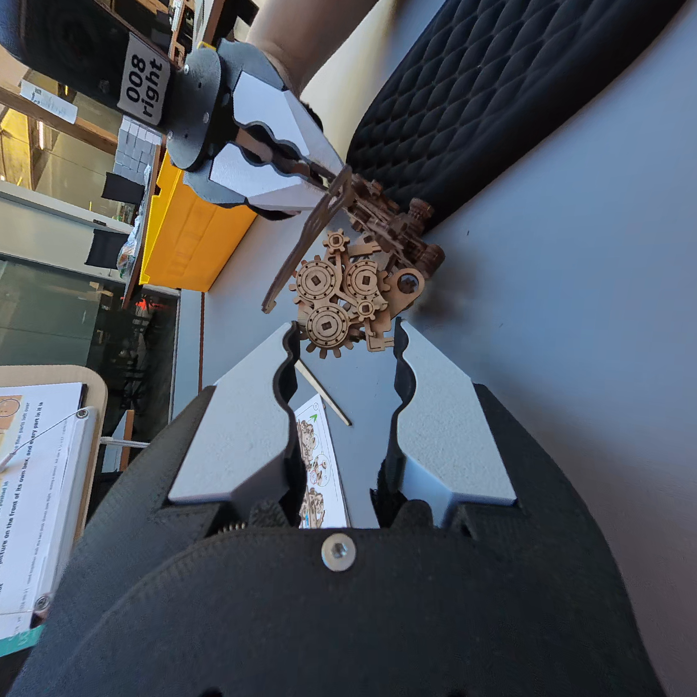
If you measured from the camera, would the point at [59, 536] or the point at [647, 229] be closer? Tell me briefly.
The point at [647, 229], I think.
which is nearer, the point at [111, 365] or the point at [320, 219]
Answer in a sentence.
The point at [320, 219] is closest.
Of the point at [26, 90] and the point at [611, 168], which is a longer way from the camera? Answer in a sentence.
The point at [26, 90] is further away.
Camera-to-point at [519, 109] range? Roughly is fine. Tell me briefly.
About 14 centimetres.
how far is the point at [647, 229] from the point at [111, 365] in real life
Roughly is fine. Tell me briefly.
486 centimetres or so.
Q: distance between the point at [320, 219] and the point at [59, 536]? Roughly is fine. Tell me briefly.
Somewhere around 43 centimetres.
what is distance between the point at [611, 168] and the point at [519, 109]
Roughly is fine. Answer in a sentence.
I'd say 5 centimetres.
